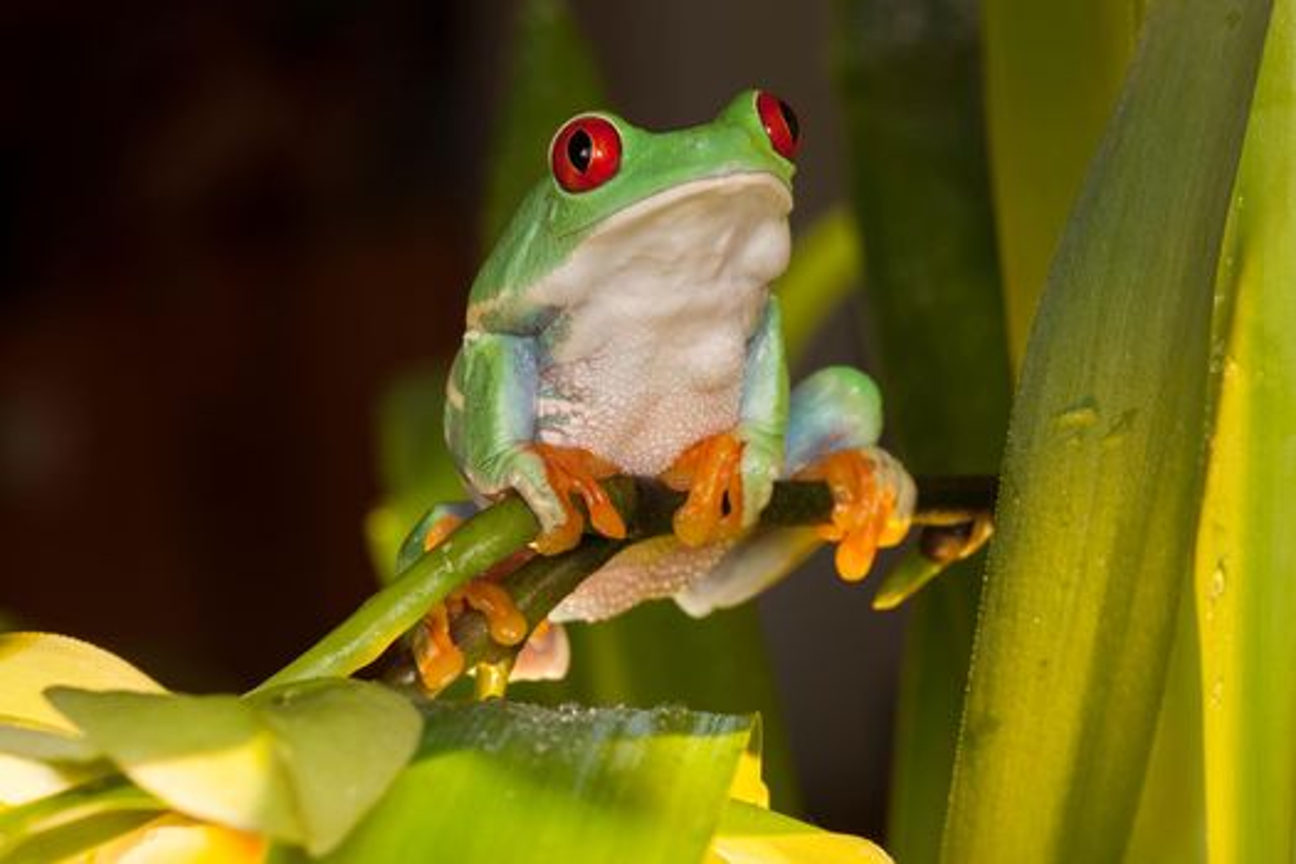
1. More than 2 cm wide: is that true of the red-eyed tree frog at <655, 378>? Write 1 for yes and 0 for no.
1
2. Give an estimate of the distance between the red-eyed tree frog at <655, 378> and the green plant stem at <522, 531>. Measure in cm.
approx. 6.4 cm
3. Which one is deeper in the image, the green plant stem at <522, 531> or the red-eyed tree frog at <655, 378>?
the red-eyed tree frog
